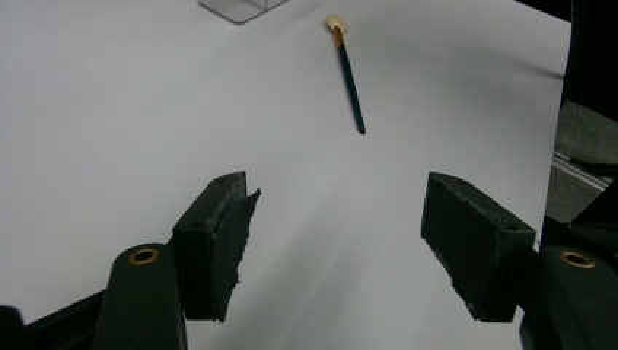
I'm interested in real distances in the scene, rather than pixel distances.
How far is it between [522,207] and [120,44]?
35.0 centimetres

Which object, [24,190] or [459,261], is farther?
[24,190]

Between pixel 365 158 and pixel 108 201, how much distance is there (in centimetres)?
17.2

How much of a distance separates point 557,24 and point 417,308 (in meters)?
0.479

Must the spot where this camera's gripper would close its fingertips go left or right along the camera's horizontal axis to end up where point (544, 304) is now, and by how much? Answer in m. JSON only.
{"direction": "right", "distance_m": 0.035}

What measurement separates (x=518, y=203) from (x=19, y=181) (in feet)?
1.095

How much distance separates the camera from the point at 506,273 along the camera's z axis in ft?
0.230

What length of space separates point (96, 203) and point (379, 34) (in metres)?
0.308

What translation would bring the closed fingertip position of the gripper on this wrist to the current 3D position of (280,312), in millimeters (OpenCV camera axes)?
(-25, 65, 54)

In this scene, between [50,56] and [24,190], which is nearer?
[24,190]

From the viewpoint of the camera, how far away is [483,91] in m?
0.315

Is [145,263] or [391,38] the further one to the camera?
[391,38]

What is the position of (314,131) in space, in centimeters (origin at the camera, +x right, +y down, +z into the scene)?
(0.4, -3.3, 24.5)

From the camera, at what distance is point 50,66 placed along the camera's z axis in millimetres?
241

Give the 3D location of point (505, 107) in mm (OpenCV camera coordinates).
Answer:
(190, -66, 305)

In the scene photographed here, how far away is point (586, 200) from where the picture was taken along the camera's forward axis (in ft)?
3.892

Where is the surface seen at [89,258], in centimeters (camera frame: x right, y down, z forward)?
(-11.7, 4.4, 16.7)

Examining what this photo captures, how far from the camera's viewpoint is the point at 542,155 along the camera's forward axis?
10.83 inches

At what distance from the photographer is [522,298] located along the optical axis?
68 mm

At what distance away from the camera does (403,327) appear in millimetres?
173

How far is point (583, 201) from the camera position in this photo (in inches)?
46.35

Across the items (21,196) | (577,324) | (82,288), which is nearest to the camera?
(577,324)

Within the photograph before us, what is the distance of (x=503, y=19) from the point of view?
417 millimetres

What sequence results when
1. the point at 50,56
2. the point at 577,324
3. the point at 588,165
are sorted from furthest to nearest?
the point at 588,165 → the point at 50,56 → the point at 577,324

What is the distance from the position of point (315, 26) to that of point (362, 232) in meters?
0.233

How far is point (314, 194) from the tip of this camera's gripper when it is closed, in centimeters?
10.0

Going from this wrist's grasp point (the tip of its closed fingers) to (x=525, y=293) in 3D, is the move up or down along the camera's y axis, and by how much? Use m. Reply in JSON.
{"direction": "down", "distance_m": 0.018}
